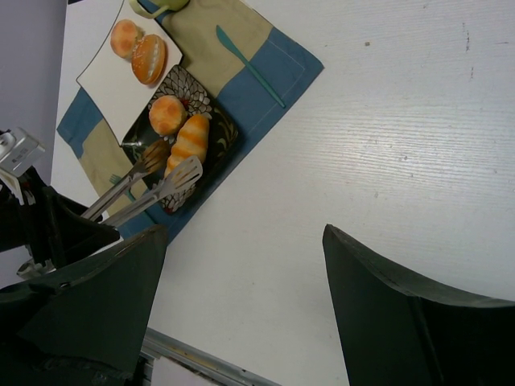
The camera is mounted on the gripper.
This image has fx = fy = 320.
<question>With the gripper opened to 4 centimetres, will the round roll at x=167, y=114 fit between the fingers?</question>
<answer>no</answer>
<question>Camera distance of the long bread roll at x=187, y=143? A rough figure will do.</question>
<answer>49 centimetres</answer>
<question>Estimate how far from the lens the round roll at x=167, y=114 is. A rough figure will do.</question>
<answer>51 centimetres</answer>
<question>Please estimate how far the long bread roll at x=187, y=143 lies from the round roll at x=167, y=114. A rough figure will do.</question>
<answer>7 centimetres</answer>
